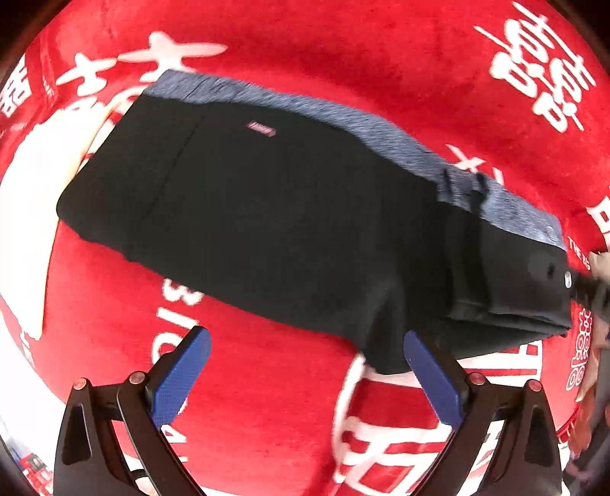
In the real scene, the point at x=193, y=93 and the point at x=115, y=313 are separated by 233 mm, point to point.
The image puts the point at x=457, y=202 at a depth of 185 mm.
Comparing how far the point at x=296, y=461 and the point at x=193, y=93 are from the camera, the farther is the point at x=193, y=93.
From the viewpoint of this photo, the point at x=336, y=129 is 183 mm away.
